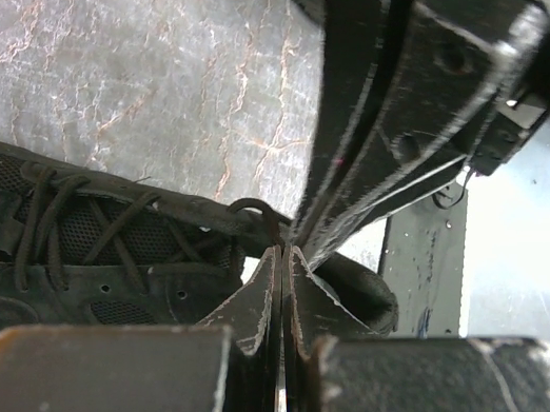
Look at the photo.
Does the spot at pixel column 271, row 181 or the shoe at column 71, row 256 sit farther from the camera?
spot at pixel column 271, row 181
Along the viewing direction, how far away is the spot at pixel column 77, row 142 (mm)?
257
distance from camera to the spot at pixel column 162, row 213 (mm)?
168
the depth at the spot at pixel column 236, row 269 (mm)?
179
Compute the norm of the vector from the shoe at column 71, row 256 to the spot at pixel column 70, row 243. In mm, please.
5
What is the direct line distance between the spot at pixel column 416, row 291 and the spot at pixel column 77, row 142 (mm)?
314
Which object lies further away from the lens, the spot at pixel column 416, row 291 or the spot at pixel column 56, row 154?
spot at pixel column 416, row 291
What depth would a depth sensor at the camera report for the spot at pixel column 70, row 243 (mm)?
167
